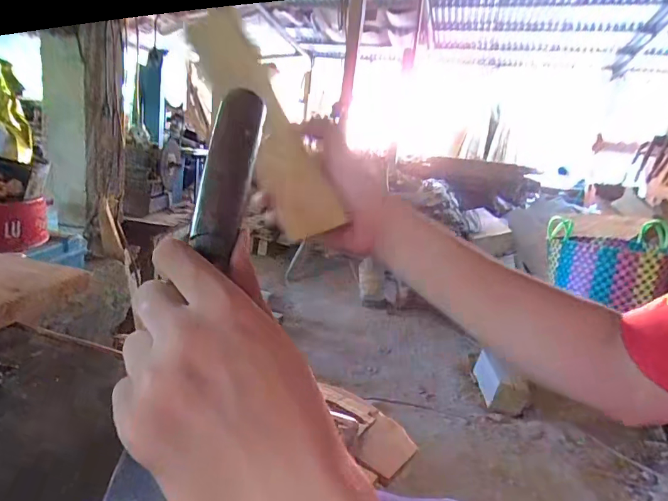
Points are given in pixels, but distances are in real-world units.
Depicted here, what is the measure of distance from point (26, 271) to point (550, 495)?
60.84 inches

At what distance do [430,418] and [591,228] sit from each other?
5.117 ft

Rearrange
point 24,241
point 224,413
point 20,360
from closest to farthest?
1. point 224,413
2. point 20,360
3. point 24,241

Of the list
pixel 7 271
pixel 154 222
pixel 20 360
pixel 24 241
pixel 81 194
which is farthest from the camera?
pixel 154 222

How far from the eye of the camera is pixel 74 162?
101.9 centimetres

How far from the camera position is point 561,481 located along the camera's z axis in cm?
139.6

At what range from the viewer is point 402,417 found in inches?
62.73

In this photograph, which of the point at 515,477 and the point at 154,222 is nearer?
the point at 154,222

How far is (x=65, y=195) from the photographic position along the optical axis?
1040 millimetres

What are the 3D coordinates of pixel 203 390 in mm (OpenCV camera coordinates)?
(-52, 55, 169)

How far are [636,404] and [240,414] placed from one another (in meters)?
0.37

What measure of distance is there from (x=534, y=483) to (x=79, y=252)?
1.48 metres

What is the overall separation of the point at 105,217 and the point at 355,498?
1.10 m

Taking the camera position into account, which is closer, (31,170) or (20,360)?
(20,360)

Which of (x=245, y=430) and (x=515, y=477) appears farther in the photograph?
(x=515, y=477)

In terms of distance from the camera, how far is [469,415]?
5.415ft

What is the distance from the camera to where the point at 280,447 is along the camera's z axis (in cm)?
17.0

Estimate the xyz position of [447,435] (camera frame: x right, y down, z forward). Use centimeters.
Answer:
(39.2, 64.5, 153.3)

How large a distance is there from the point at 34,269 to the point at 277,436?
427mm

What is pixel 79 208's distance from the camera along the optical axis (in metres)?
1.06

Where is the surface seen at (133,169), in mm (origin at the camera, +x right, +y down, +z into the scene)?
(-634, -254, 1341)

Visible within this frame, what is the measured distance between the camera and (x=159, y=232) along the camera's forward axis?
1321 mm

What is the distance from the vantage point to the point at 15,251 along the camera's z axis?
755 millimetres
